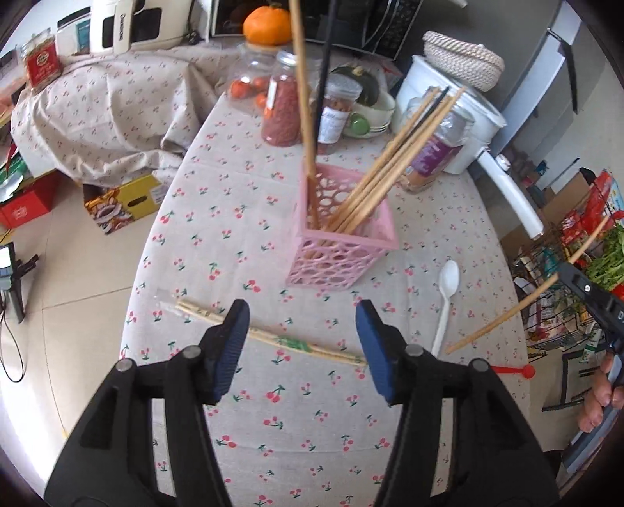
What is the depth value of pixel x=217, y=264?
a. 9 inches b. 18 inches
a.
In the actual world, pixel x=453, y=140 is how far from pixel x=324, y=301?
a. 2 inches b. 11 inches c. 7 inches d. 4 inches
b.
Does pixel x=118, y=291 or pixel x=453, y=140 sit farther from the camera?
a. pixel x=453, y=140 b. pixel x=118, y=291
b.
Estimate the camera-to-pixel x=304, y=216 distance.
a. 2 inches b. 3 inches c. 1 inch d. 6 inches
d.
